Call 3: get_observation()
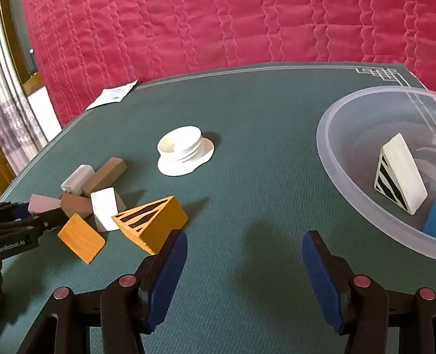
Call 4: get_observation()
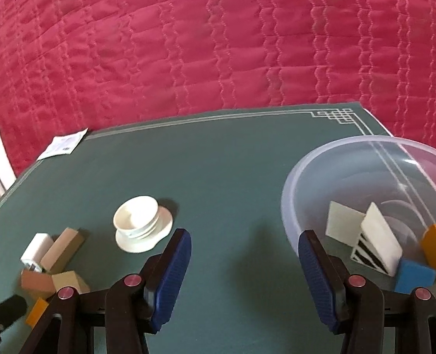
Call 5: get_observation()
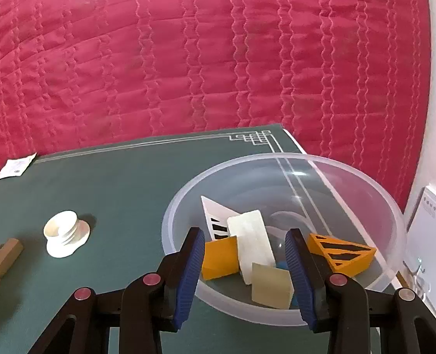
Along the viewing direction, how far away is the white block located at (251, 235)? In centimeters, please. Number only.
18.9
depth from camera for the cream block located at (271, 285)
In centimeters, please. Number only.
15.3
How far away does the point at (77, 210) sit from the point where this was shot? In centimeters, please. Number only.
29.8
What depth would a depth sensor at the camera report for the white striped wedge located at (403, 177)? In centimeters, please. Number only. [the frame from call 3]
13.2
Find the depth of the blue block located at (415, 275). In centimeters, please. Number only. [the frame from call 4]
11.7
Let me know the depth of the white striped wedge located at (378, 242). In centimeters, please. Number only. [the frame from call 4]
14.0
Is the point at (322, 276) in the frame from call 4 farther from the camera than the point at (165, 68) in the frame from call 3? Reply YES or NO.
NO
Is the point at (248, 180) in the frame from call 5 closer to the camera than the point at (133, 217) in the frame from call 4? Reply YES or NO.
NO
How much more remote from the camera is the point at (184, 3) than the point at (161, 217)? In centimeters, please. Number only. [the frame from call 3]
26.0
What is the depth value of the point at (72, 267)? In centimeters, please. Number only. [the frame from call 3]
18.3
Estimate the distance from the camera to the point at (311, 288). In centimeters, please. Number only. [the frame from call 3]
12.4
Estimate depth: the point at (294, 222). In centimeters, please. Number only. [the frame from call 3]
16.5
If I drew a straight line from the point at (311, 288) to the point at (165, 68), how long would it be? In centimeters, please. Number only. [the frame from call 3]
57.7
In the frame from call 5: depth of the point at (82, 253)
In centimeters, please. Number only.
22.5
